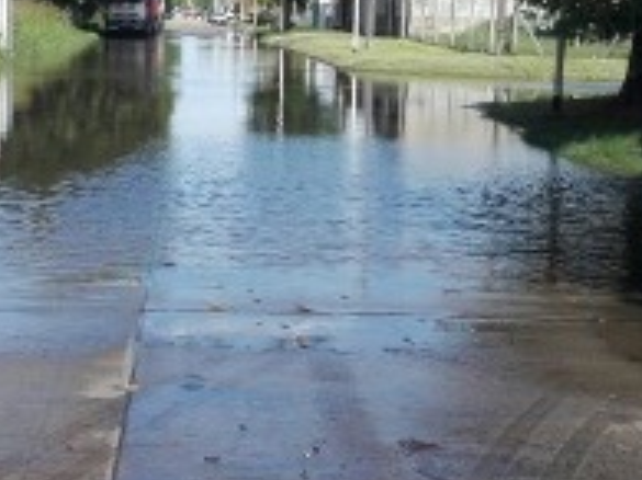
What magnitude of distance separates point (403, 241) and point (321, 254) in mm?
1052

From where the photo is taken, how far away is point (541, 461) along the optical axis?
7.25 m

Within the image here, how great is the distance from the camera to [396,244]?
13816 millimetres

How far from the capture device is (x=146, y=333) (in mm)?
9863

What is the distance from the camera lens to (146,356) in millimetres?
9217

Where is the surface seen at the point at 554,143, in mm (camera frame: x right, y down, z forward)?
(3063, -1276, 24085)

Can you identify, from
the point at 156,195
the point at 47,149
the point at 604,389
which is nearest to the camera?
the point at 604,389

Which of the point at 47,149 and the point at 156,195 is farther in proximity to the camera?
the point at 47,149

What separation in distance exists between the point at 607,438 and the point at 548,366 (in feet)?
5.14

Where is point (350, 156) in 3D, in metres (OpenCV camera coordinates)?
(0.35, -1.00, 21.82)

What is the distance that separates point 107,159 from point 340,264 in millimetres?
8424

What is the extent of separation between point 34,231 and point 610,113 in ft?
49.9

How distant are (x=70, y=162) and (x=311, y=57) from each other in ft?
129

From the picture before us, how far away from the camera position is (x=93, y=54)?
2278 inches

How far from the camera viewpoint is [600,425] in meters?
7.92

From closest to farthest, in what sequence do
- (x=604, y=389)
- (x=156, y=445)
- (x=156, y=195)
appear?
1. (x=156, y=445)
2. (x=604, y=389)
3. (x=156, y=195)

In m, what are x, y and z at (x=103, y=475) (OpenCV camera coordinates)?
(-0.82, 0.88, 6.86)

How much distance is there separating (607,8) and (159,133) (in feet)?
21.5

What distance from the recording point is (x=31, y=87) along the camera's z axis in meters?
36.7

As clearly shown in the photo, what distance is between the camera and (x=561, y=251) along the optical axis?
13.6 metres

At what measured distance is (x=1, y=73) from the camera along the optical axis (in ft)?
139

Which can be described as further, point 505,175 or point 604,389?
point 505,175

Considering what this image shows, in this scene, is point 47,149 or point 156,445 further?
point 47,149
